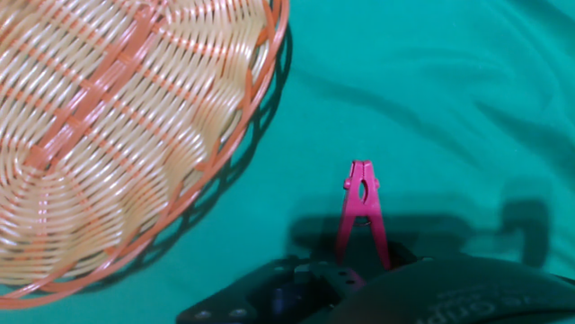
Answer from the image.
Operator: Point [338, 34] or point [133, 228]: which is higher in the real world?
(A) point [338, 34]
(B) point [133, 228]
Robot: B
